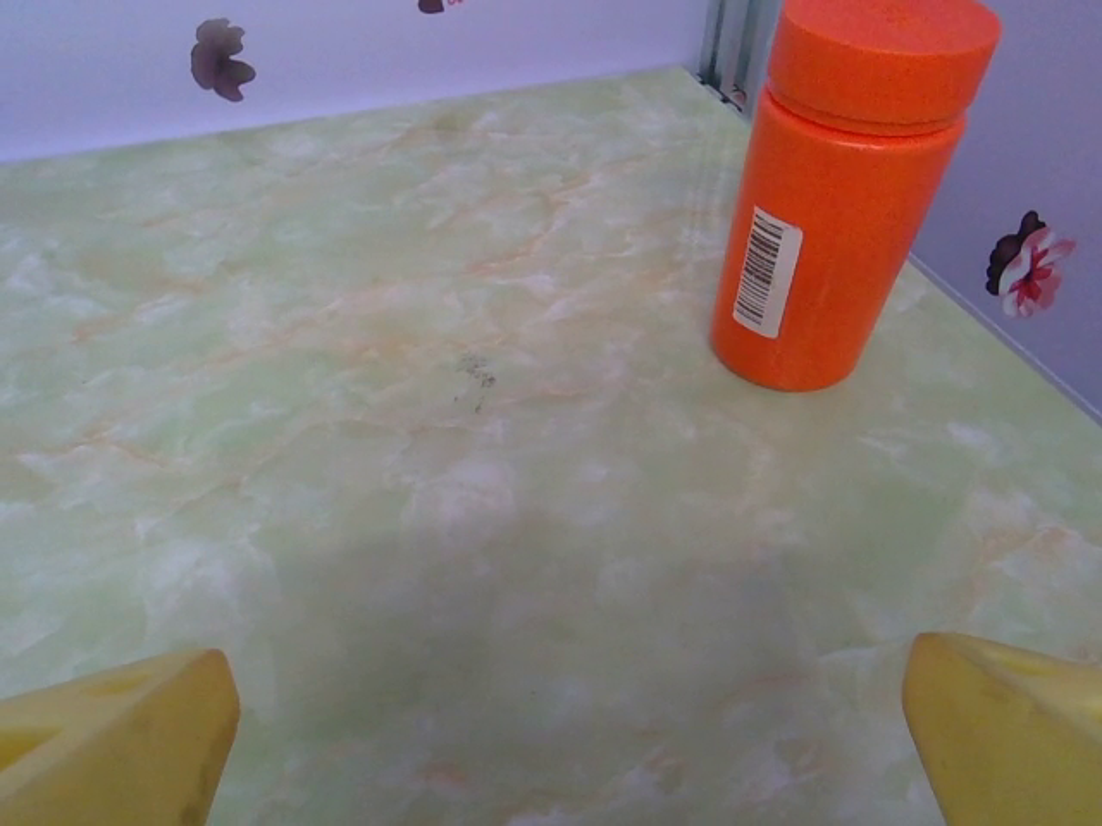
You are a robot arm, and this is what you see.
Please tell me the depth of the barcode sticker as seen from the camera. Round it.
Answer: 20cm
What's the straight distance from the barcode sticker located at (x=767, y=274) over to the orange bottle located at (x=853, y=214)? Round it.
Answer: 3cm
